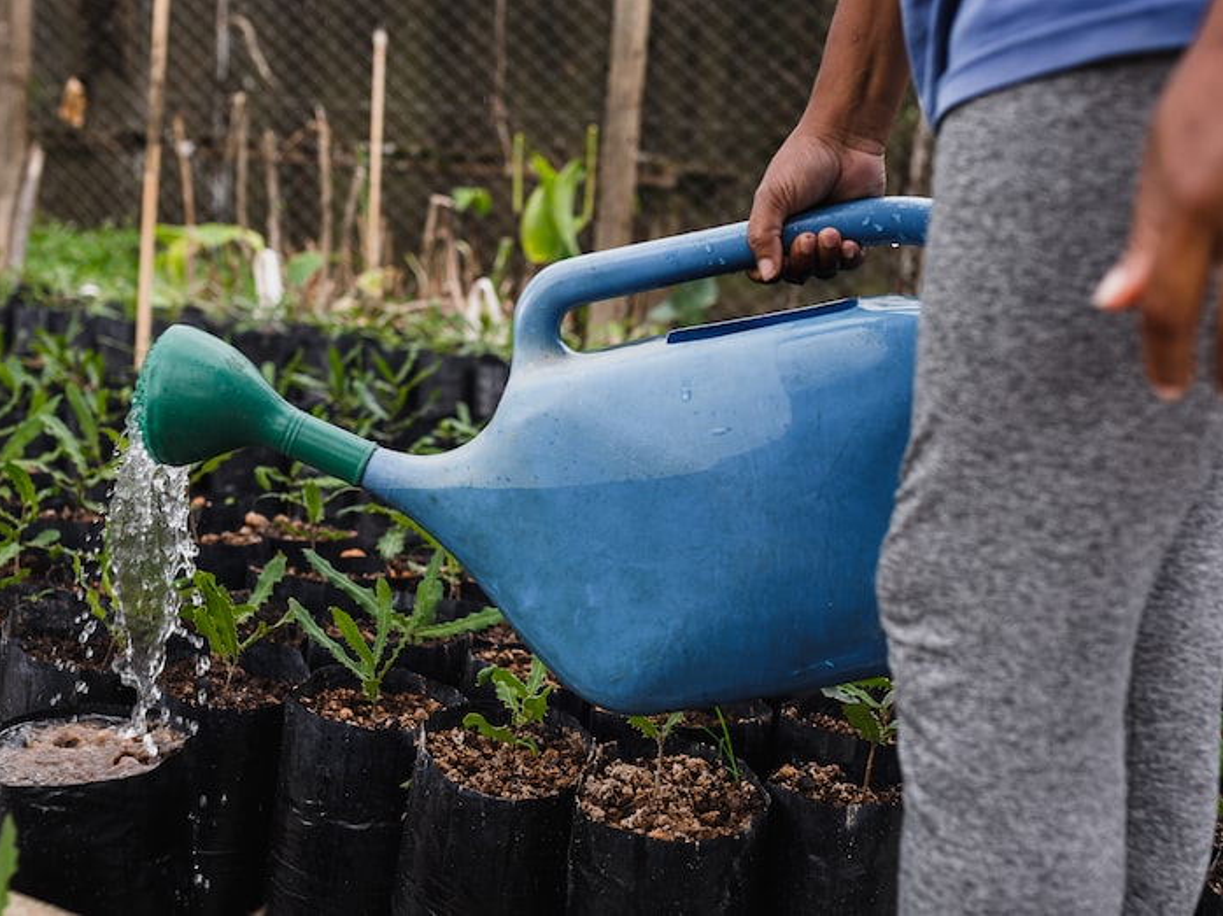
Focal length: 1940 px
I wonder if the bamboo stake at <375, 149> is further away from the camera than the watering can at <638, 472>.

yes

Please estimate how far the green spout at <230, 410> lies from the point at <610, 633>. Answer in metres. Tell me briefly.

Close to 0.30 m.

distance from camera to the green spout at <230, 410> (metres)? Tell me briefly.

Roughly 1.28 m from the viewpoint.

Depth to the point at <142, 694>, please. Answer in metres. Tell me briefly.

It's about 1.57 m away.

Quick one: depth of the point at <593, 601> (metres)? Tell me briefly.

It's about 1.20 m away.

